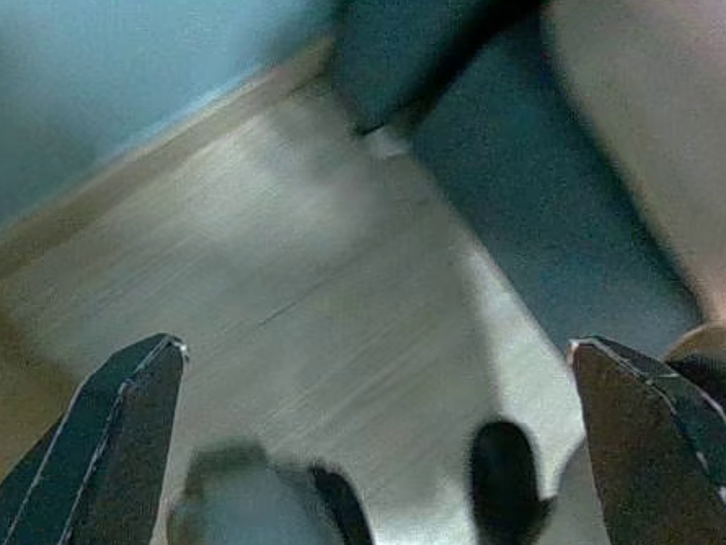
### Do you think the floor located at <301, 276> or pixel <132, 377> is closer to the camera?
Pixel <132, 377> is the nearer one.

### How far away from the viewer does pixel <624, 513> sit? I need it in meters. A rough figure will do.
Pixel <624, 513> sits about 0.09 m away.

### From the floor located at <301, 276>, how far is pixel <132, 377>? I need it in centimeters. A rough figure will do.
Estimated: 56 cm.

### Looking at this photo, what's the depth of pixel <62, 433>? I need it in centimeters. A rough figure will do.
8 cm from the camera.

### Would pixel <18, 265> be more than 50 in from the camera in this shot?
no

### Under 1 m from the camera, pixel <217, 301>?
yes

